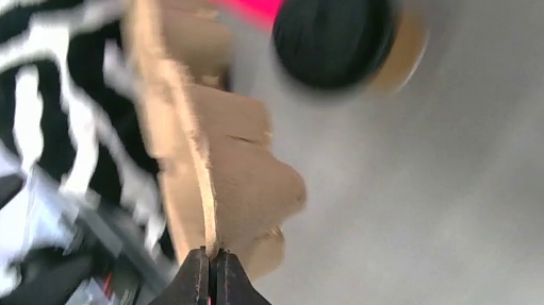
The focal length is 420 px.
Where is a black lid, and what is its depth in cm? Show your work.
Position in the image: (334, 24)
Edges: (278, 55), (391, 3)
Span in pixels = sqrt((391 - 278)**2 + (55 - 3)**2) = 124 px
True span ~ 7.6 cm
Depth = focal length * true span / span in pixels = 420 * 7.6 / 124 = 25.7 cm
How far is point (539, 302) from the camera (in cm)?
28.4
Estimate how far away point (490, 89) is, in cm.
29.2
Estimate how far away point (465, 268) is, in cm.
31.4
